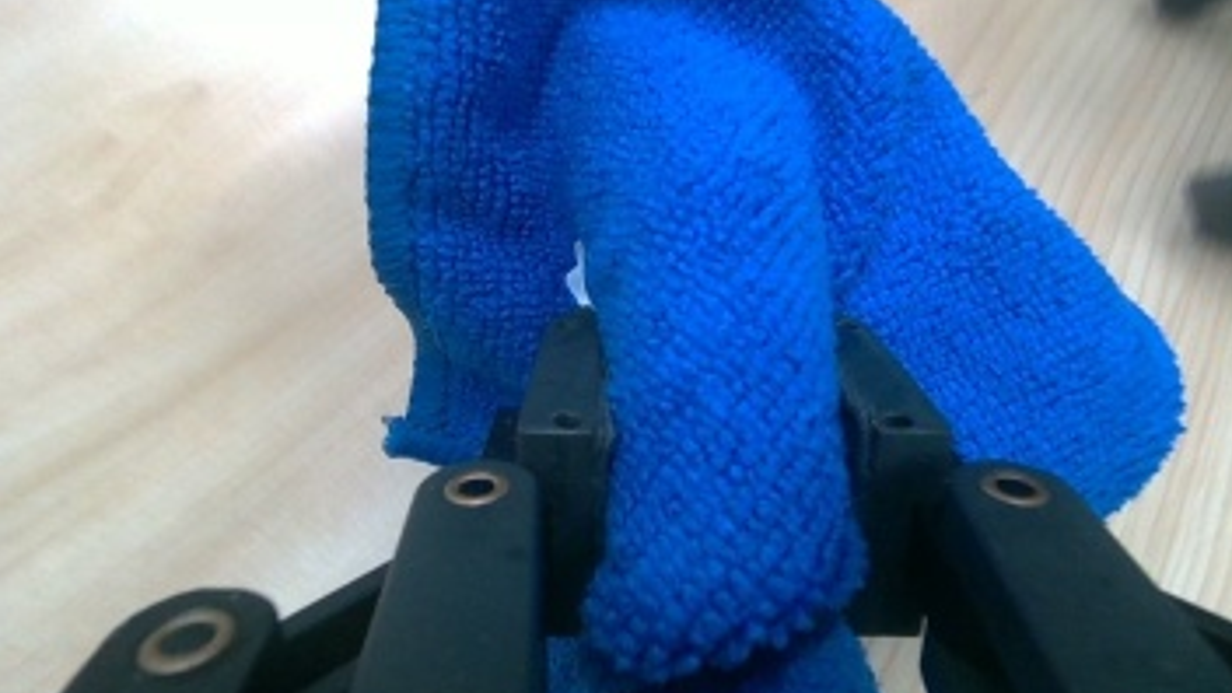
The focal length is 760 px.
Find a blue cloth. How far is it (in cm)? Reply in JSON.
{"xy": [656, 96], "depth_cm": 9.4}
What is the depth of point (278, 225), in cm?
18.0
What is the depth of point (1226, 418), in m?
0.178
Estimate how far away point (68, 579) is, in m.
0.138
